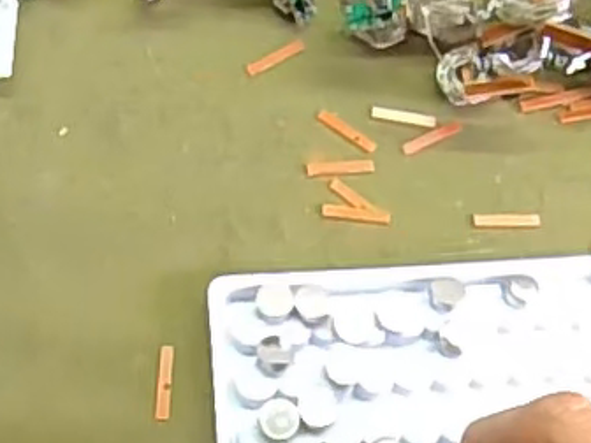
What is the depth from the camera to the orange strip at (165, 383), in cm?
28.9
